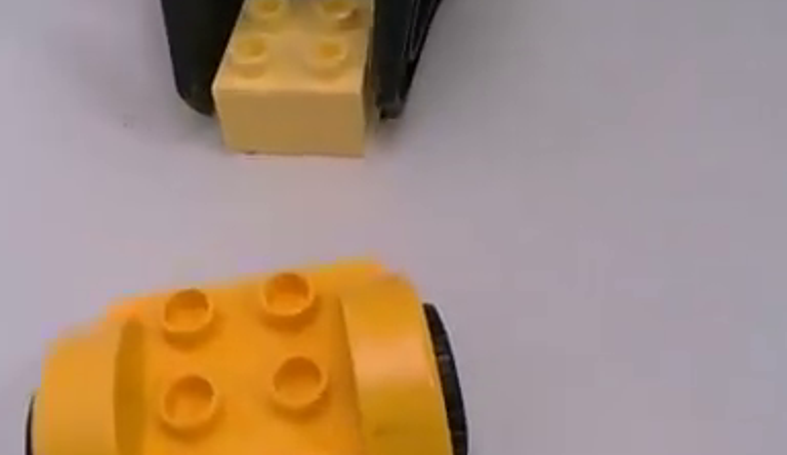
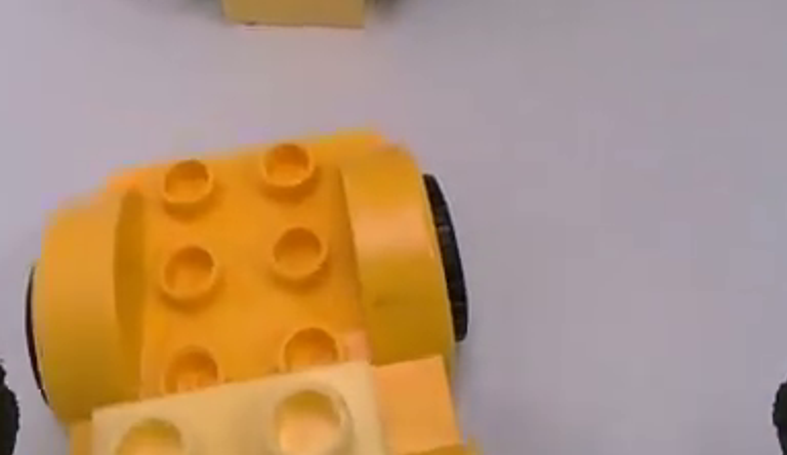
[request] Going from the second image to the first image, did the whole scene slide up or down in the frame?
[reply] down
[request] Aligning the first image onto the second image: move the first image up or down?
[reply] up
